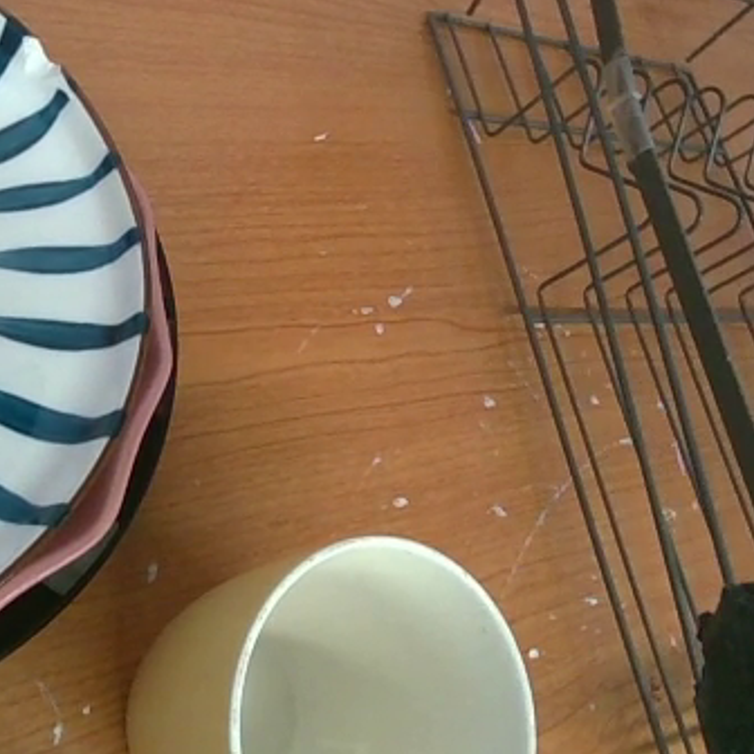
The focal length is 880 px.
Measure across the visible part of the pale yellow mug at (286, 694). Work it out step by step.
Physical size ≈ 10.8 cm
Endpoints: (131, 694), (530, 694)
Size in pixels = 530 − 131 = 399 px
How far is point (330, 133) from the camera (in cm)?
39.0
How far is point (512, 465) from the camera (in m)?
0.371
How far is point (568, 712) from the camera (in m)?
0.339
